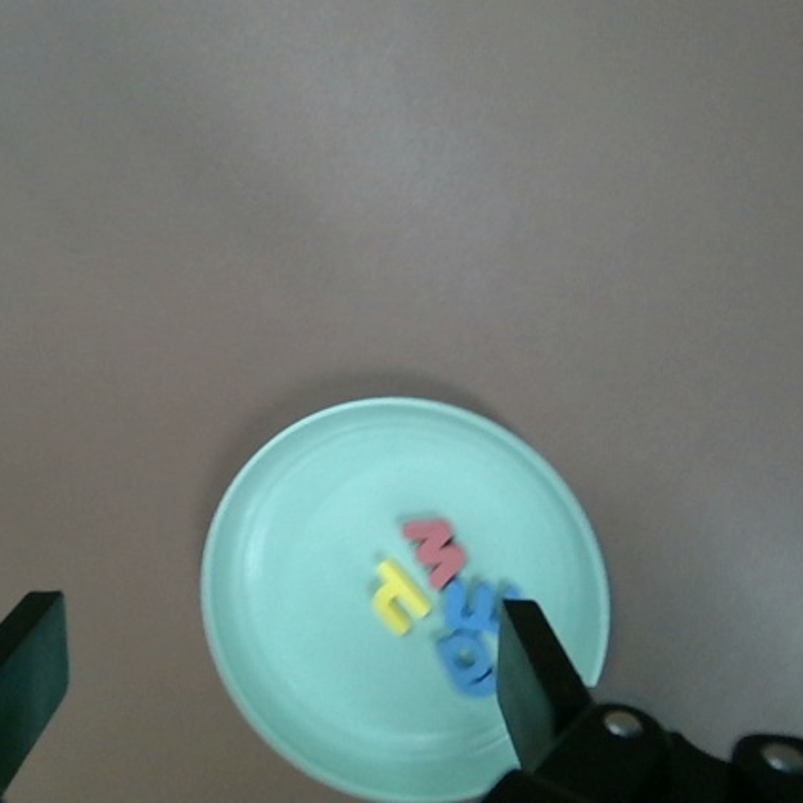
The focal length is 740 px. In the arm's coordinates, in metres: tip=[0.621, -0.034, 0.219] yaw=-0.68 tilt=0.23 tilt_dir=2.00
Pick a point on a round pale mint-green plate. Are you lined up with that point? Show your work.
Round pale mint-green plate: at (355, 699)
Spot straight below the gripper: (399, 482)
Gap right in the image ≈ -0.025 m
Gap up in the image ≈ -0.114 m
Image right, in the arm's axes = (cos(yaw), sin(yaw)) = (cos(-0.68), sin(-0.68)) = (0.778, -0.629)
Image up, in the arm's axes = (-sin(yaw), cos(yaw)) = (0.629, 0.778)
Move = gap right × image right + gap up × image up = -0.025 × (0.778, -0.629) + (-0.114) × (0.629, 0.778) = (-0.091, -0.073) m
New position = tip + move = (0.621, -0.034) + (-0.091, -0.073) = (0.530, -0.107) m
Length of the move = √((-0.091)² + (-0.073)²) = 0.117 m
Lined up (within 0.02 m)? 0.117 ≥ 0.02, so no
